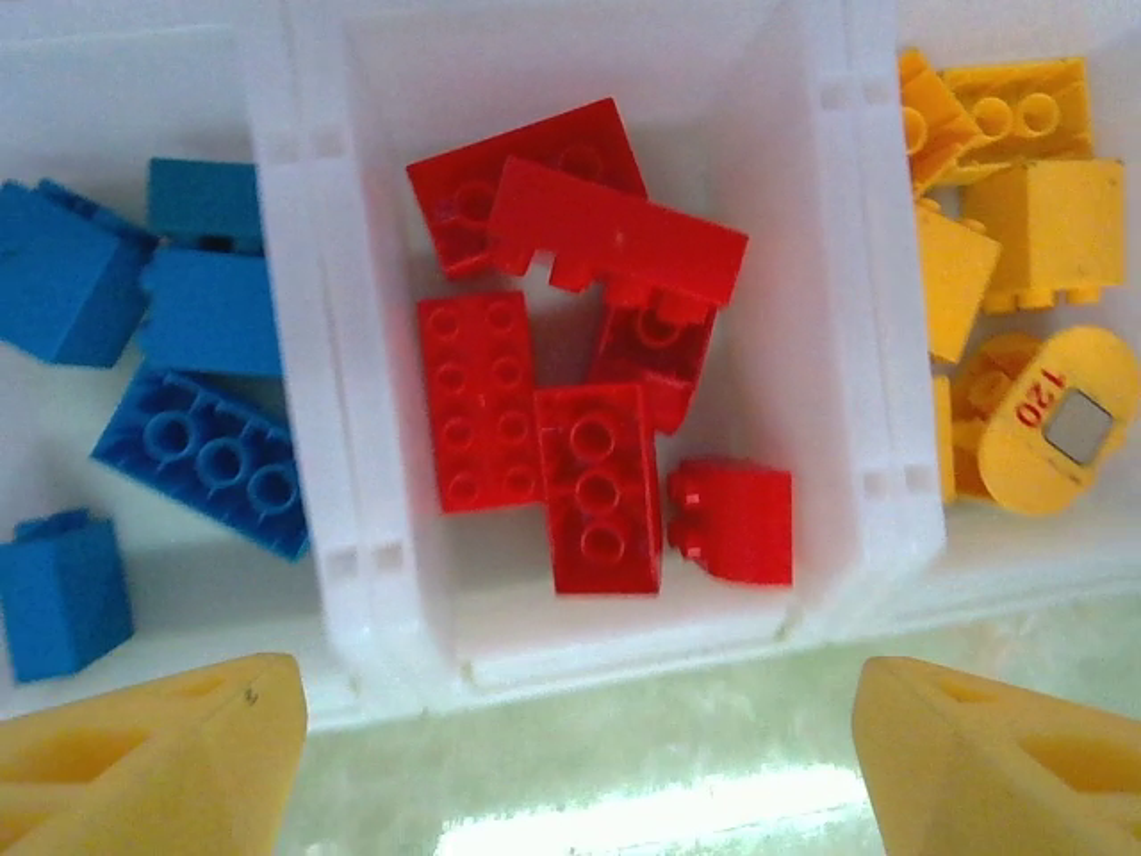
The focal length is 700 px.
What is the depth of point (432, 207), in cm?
20.1
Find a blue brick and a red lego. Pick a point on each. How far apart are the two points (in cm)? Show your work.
Blue brick: at (188, 441), depth: about 20.2 cm
Red lego: at (596, 436), depth: about 20.7 cm
Difference across the image: about 11.9 cm
Depth difference = 20.7 - 20.2 = 0.5 cm
Distance = sqrt(difference across the image^2 + depth difference^2) = sqrt(11.9^2 + 0.5^2) = 11.9 cm
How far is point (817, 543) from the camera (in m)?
0.183
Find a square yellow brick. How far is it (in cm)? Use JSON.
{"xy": [1056, 213], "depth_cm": 21.0}
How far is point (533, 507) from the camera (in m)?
0.229
